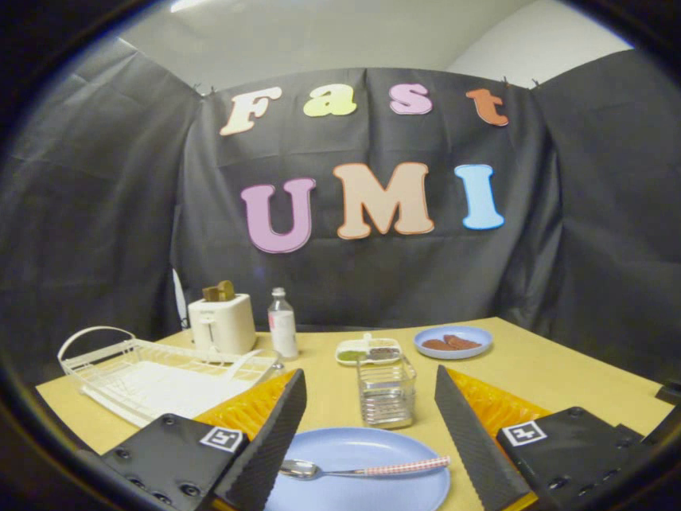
**Question:** Tell me whether the spot at pixel <391, 255> is closer to the camera than the spot at pixel <327, 459>.
[A] No
[B] Yes
**Answer:** [A] No

**Question:** Taking depth into account, what's the distance between the spot at pixel <197, 395> and the spot at pixel <574, 268>?
[A] 1298 millimeters
[B] 5041 millimeters
[C] 2040 millimeters
[D] 3206 millimeters
**Answer:** [A] 1298 millimeters

**Question:** In terms of distance from the camera, does the spot at pixel <465, 90> exceed the spot at pixel <574, 268>?
[A] Yes
[B] No
**Answer:** [A] Yes

**Question:** Does the spot at pixel <197, 395> appear deeper in the image than the spot at pixel <546, 150>?
[A] No
[B] Yes
**Answer:** [A] No

**Question:** Say how far the spot at pixel <327, 459> is from the spot at pixel <546, 150>.
[A] 1403 millimeters
[B] 2678 millimeters
**Answer:** [A] 1403 millimeters

